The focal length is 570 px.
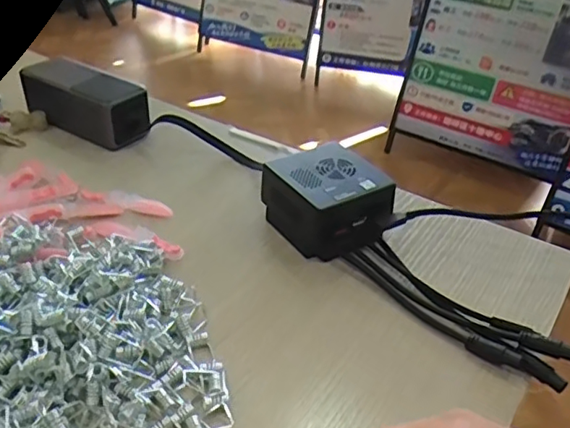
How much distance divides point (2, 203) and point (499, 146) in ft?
5.372

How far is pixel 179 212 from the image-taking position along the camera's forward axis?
1.576 ft

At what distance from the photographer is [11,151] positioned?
53.1 centimetres

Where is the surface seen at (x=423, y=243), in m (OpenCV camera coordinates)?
(0.107, 0.023, 0.439)

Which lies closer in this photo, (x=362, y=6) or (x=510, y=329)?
(x=510, y=329)

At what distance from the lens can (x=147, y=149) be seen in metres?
0.549

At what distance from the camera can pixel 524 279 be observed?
16.03 inches

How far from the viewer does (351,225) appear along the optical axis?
1.352ft

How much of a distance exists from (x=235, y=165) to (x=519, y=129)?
1476mm

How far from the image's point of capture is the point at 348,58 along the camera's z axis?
245.8 centimetres

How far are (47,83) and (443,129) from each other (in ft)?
5.108

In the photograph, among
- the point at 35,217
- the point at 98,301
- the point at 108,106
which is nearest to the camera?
the point at 98,301

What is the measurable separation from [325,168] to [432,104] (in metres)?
1.587

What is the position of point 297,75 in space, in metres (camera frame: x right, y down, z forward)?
(0.056, -0.616, 2.532)

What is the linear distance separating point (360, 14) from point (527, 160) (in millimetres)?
1051

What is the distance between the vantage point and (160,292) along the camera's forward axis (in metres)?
0.371

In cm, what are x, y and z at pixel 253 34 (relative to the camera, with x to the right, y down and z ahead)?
(-14.8, -84.7, 268.2)

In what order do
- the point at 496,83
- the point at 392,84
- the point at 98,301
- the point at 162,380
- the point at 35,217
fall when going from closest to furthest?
the point at 162,380, the point at 98,301, the point at 35,217, the point at 496,83, the point at 392,84

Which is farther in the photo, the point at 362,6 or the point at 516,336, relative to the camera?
the point at 362,6

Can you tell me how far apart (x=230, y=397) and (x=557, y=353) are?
18.9cm

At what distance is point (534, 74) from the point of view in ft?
6.150

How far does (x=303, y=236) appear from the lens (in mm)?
411
